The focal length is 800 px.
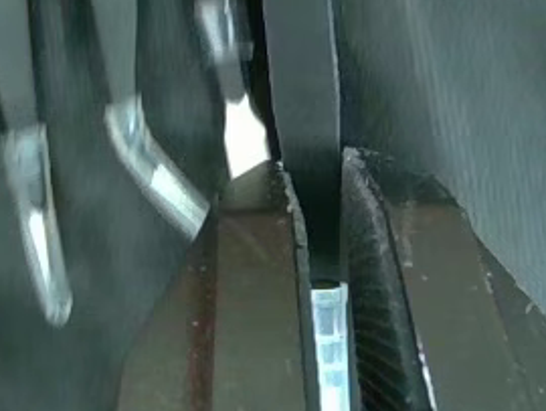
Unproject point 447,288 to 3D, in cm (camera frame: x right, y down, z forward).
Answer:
(1.5, 0.7, 7.0)

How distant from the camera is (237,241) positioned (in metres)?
0.075

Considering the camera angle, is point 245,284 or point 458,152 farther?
point 458,152

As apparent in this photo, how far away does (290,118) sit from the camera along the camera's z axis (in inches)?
3.88

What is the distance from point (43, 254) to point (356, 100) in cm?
4.7

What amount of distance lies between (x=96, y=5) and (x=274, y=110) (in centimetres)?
2.7

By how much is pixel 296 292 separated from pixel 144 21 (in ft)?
0.165

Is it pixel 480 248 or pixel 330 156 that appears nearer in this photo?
pixel 480 248

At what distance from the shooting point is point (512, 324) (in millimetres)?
68

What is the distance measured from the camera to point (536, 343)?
0.067 m

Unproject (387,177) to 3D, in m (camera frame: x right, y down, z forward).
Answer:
(0.012, -0.003, 0.088)

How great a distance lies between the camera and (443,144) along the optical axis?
0.361 feet

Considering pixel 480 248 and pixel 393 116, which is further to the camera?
pixel 393 116

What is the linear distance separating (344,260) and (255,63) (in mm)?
28

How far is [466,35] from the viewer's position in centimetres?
10.8

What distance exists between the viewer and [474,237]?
2.99 inches

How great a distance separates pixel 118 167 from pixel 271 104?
23mm

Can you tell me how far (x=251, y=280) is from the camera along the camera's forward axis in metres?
0.071

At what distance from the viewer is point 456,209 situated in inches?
3.15

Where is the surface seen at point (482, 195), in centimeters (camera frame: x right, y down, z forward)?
(2.9, -0.2, 11.3)
